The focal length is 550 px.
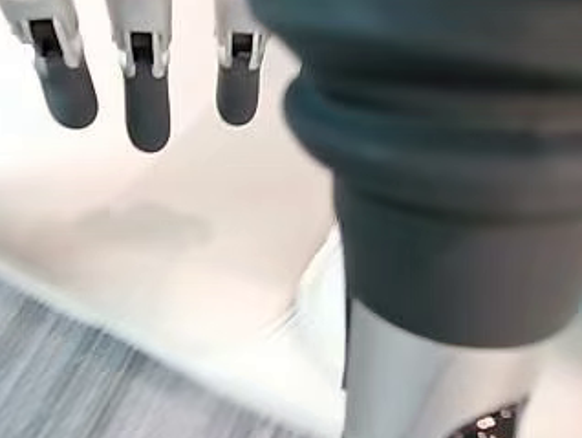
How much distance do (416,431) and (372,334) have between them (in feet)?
0.049

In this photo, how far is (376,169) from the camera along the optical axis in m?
0.061

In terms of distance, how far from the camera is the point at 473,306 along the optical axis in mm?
66

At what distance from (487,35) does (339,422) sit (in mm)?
302

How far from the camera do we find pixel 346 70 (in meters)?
0.059

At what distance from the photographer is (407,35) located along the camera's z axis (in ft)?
0.178

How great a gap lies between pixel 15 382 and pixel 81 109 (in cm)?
45.5

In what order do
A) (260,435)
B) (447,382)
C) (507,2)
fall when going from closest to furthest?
(507,2)
(447,382)
(260,435)

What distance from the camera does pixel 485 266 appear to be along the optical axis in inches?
2.45

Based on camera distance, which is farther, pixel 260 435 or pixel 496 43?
pixel 260 435

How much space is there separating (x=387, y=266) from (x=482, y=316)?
0.012 metres

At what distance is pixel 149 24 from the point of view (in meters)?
0.158

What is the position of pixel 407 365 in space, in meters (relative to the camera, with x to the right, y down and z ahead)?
(0.015, 0.019, 0.072)

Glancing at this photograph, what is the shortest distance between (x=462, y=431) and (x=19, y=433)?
1.830 feet

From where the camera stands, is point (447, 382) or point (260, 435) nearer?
point (447, 382)

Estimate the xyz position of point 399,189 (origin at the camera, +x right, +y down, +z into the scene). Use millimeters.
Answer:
(12, -3, 61)

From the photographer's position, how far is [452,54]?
0.054m

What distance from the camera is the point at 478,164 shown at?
0.058m

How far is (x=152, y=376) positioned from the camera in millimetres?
594

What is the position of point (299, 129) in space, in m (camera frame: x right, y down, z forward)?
(0.001, -0.011, 0.066)

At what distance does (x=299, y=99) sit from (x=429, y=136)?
1.6 centimetres

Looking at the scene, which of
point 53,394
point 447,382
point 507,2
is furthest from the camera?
point 53,394

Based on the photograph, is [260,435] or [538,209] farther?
[260,435]
